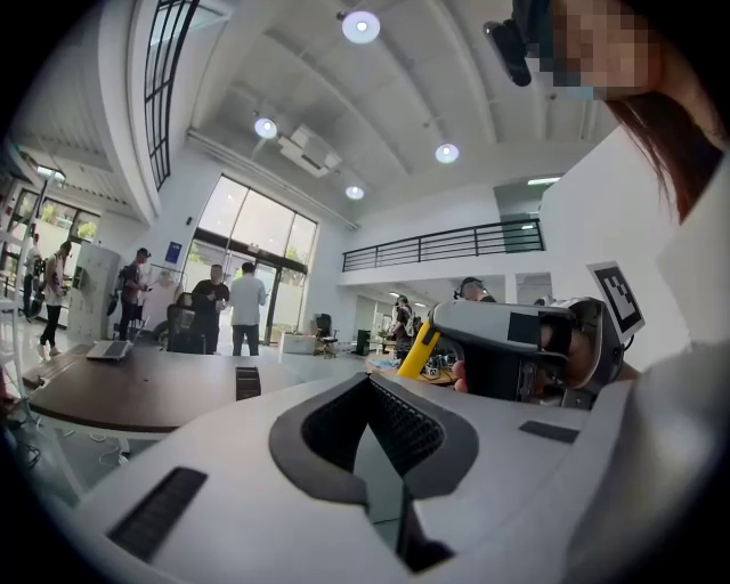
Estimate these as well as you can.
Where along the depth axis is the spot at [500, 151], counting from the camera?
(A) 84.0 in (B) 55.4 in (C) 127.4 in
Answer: C
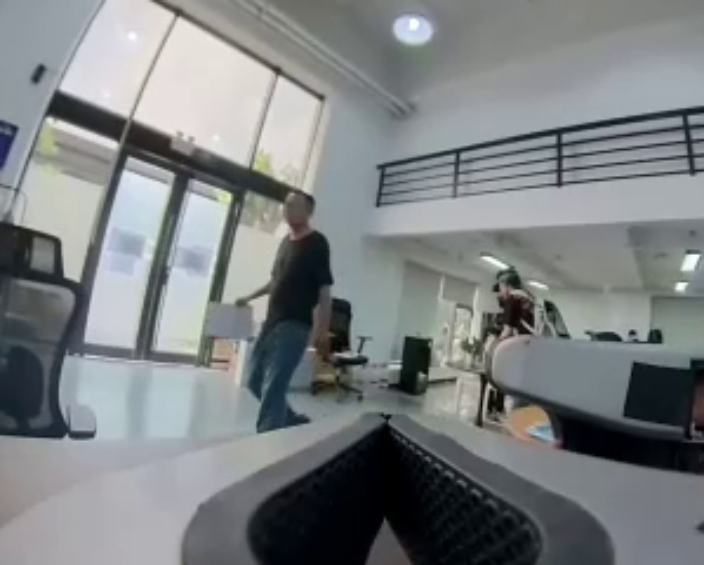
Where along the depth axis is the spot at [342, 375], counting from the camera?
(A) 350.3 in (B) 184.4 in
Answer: B
